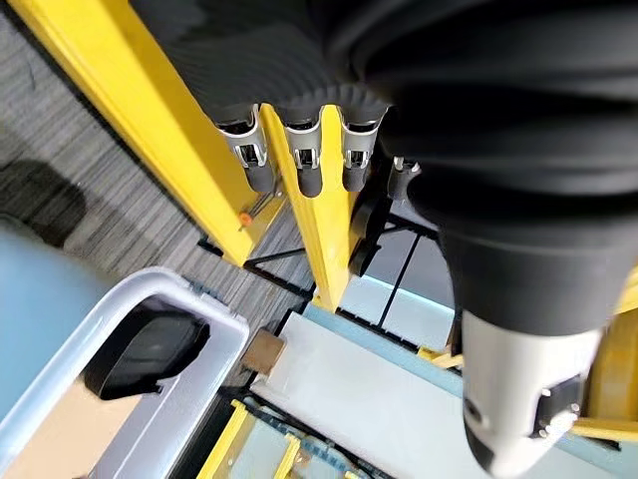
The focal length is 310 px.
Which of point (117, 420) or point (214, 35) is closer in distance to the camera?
point (214, 35)

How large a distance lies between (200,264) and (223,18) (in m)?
1.12

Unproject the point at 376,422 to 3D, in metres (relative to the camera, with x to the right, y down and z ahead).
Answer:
(0.276, 0.907, 1.719)

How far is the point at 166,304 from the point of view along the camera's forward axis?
0.42 meters

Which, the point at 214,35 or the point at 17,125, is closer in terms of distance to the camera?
the point at 214,35

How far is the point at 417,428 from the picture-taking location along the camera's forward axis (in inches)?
66.46

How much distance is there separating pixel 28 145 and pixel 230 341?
48.5 cm

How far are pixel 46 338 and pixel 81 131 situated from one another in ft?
1.53

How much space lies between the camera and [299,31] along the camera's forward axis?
63 millimetres

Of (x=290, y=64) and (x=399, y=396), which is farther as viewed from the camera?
(x=399, y=396)

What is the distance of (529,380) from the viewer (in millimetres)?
64

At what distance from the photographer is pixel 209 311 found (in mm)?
466

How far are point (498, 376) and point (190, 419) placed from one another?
61.2cm

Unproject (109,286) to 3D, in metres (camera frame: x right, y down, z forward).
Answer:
(-0.241, 0.033, 0.348)

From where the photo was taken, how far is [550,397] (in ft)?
0.21

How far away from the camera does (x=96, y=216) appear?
68.6 centimetres

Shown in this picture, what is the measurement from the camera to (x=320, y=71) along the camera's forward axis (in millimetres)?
74

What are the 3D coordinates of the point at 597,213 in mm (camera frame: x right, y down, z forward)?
(39, -6, 46)

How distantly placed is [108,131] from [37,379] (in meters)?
0.53

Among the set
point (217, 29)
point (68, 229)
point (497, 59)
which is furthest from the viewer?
point (68, 229)

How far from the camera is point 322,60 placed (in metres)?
0.07

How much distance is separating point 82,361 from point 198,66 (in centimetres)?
36.4

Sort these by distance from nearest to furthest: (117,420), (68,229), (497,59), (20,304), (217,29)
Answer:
(497,59)
(217,29)
(20,304)
(117,420)
(68,229)
